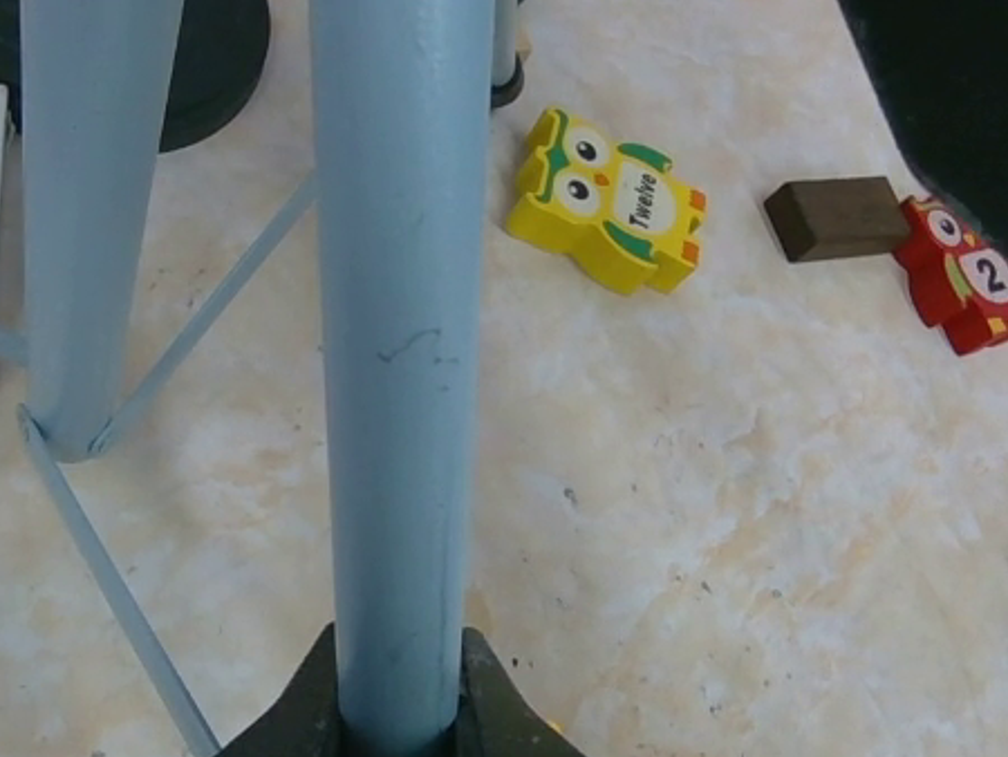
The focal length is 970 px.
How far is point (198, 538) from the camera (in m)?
0.271
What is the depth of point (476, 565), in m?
0.298
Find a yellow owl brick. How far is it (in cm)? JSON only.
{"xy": [603, 211], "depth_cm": 34.0}
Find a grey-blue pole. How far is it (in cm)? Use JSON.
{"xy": [90, 191], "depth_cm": 13.9}
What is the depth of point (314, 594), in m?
0.277
